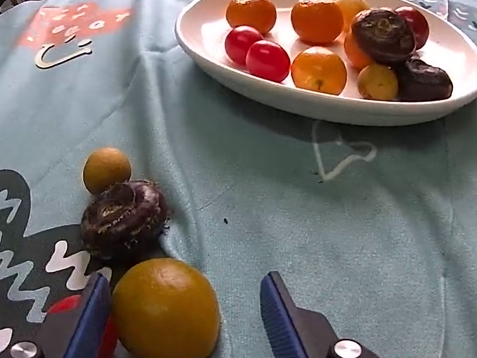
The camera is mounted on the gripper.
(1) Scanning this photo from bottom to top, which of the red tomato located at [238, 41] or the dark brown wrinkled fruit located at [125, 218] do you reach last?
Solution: the red tomato
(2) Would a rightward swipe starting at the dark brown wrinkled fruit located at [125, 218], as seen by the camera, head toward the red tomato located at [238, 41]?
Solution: yes
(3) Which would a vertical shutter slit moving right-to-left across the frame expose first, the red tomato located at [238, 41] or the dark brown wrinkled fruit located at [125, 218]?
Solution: the red tomato
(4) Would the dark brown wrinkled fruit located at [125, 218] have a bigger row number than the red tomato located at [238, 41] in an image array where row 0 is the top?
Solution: yes
